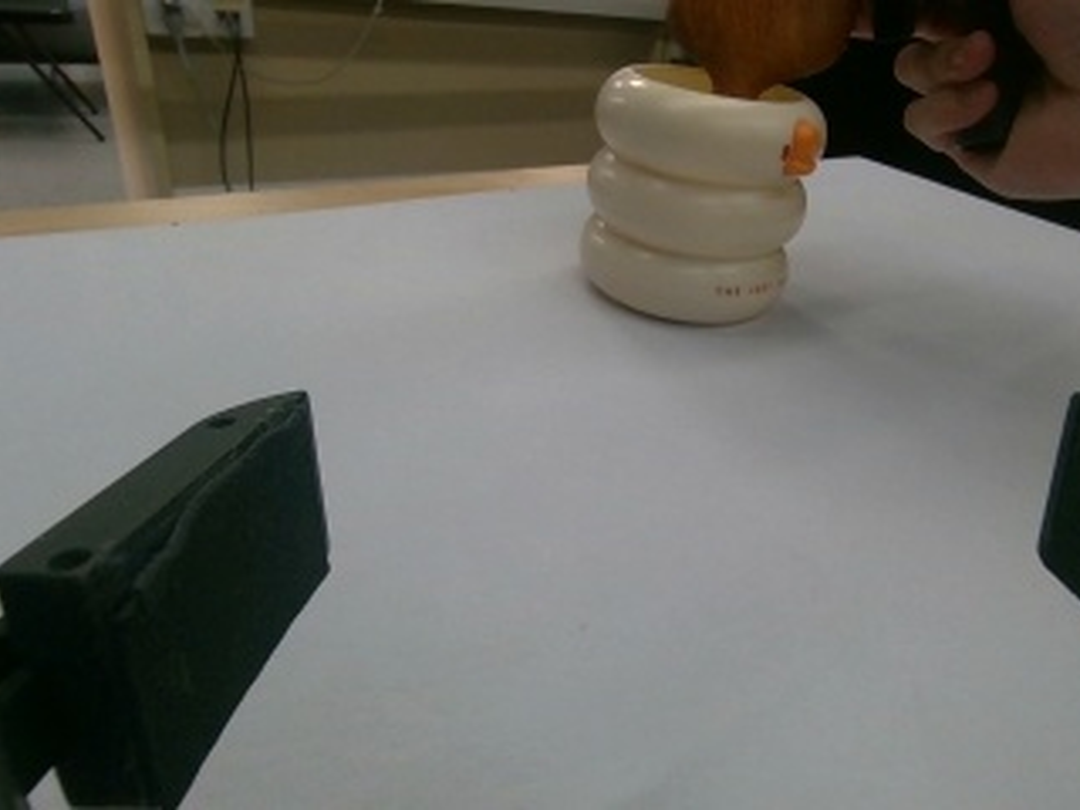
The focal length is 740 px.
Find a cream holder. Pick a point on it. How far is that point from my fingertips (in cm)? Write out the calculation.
Where the fingertips would meet: at (669, 418), depth ~ 11.2 cm
Cream holder: at (707, 156), depth ~ 29.8 cm
Forward = object depth - fingertip depth = 29.8 - 11.2 = 18.6 cm
Right of the fingertips ~ 3.2 cm
Down from the fingertips ~ -10.3 cm
Distance = sqrt(forward**2 + right**2 + down**2) = sqrt(18.6**2 + 3.2**2 + (-10.3)**2) = 21.5 cm
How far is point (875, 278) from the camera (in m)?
0.431
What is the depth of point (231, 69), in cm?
135.5
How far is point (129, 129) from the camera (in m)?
1.533
